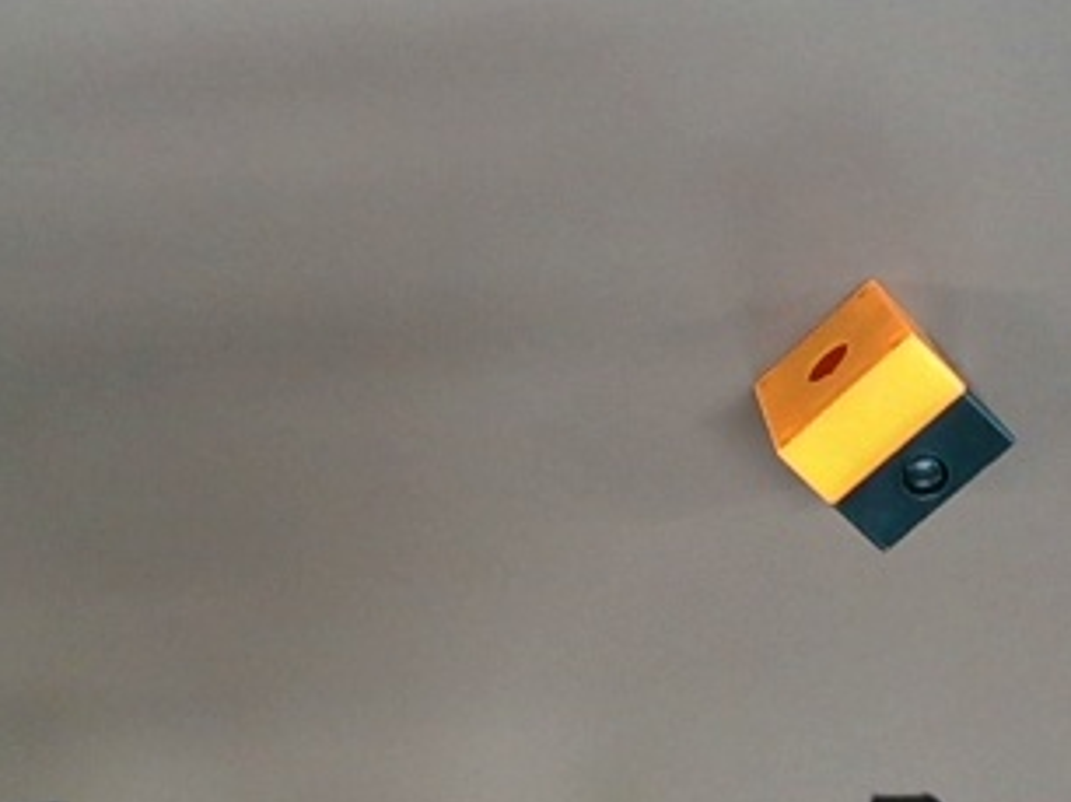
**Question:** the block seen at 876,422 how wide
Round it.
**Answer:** 0.09 m

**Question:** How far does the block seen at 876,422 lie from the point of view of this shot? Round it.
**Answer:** 0.53 m

